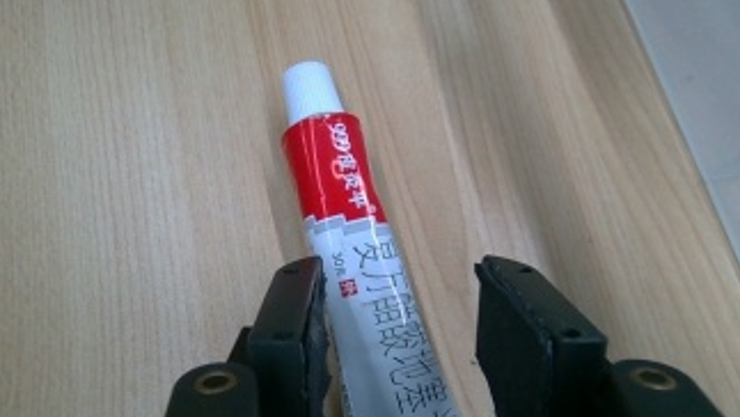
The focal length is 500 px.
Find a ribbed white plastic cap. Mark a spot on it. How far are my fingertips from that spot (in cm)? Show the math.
Where the fingertips would meet: at (400, 299), depth ≈ 11.2 cm
Ribbed white plastic cap: at (312, 99), depth ≈ 12.1 cm
Forward = object depth − fingertip depth = 12.1 − 11.2 = 0.9 cm
Right of the fingertips ≈ -2.1 cm
Down from the fingertips ≈ -4.8 cm
Distance = √(forward² + right² + down²) = √(0.9² + (-2.1)² + (-4.8)²) = 5.3 cm
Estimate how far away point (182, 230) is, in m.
0.131
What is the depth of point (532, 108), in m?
0.144
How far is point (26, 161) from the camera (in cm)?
13.6
